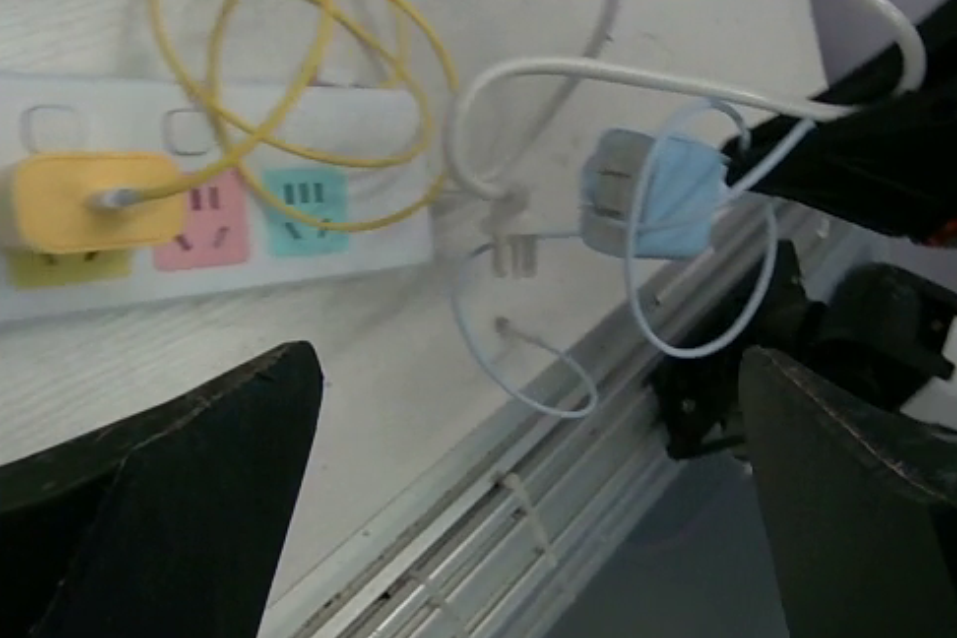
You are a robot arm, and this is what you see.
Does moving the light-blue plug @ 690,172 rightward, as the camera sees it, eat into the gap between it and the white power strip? no
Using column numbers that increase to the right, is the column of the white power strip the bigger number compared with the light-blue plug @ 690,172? no
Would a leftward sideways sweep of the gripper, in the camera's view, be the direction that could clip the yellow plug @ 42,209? yes
